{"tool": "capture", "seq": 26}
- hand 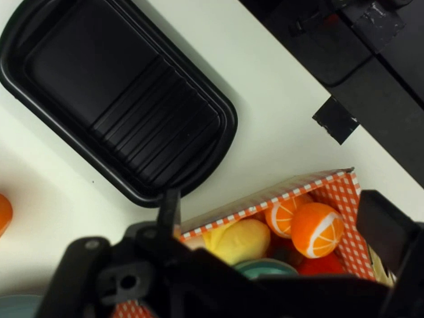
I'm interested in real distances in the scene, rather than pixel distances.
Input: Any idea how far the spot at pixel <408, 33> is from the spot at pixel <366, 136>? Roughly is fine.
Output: approx. 6 inches
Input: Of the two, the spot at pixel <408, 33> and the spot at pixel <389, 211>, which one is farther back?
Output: the spot at pixel <408, 33>
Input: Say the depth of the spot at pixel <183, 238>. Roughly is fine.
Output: approx. 12 inches
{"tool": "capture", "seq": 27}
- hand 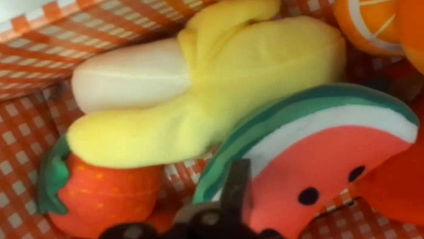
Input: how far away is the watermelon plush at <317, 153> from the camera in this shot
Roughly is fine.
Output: approx. 6 inches
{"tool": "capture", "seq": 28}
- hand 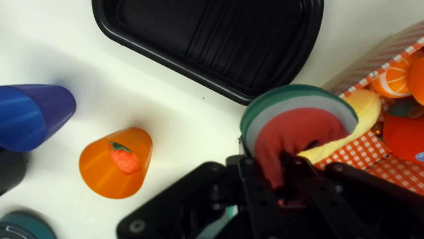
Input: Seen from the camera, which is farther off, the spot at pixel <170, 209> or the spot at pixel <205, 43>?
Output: the spot at pixel <205, 43>
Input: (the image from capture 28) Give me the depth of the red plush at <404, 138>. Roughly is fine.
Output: approx. 11 inches
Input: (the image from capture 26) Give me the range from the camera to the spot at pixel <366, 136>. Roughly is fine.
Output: approx. 16 inches
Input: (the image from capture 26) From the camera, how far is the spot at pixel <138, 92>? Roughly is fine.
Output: approx. 15 inches
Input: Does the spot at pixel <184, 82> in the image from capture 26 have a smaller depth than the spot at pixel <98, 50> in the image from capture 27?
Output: no
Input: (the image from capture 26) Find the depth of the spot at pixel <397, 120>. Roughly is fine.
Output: approx. 51 inches
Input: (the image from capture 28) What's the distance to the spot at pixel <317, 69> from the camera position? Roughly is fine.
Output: approx. 12 inches
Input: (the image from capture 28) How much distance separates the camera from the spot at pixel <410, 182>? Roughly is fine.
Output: approx. 11 inches
